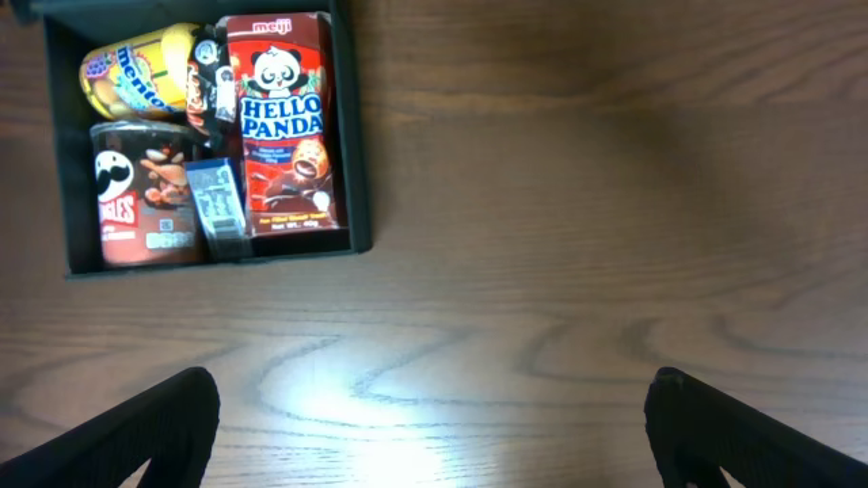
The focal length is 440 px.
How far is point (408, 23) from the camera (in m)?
0.371
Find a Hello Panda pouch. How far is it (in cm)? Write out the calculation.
Pixel: (278, 41)
Edge pixels: (240, 126), (327, 118)
Size in pixels = √((327 - 240)² + (126 - 118)²) = 87 px
Physical size ≈ 5.7 cm
Distance from the camera = focal length × physical size / size in pixels = 440 × 5.7 / 87 = 28.8 cm
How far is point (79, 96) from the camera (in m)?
0.314
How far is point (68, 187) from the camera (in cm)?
29.7
